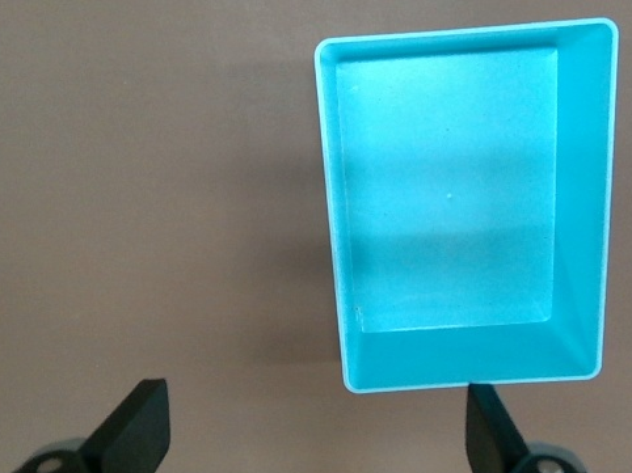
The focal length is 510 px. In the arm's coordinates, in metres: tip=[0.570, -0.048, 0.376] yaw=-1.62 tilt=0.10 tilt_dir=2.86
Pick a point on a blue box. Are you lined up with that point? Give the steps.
Blue box: at (467, 138)
Going straight down, the gripper lands at: (350, 191)
Error right in the picture ≈ 0.120 m
Error up in the picture ≈ 0.055 m
Picture right, in the arm's axes = (cos(yaw), sin(yaw)) = (cos(-1.62), sin(-1.62)) = (-0.049, -0.999)
Picture up, in the arm's axes = (-sin(yaw), cos(yaw)) = (0.999, -0.049)
Move = error right × picture right + error up × picture up = 0.120 × (-0.049, -0.999) + 0.055 × (0.999, -0.049) = (0.049, -0.123) m
Target = tip + move = (0.570, -0.048) + (0.049, -0.123) = (0.619, -0.171) m
Length of the move = √(0.049² + (-0.123)²) = 0.132 m
Lined up (within 0.02 m)? 0.132 ≥ 0.02, so no
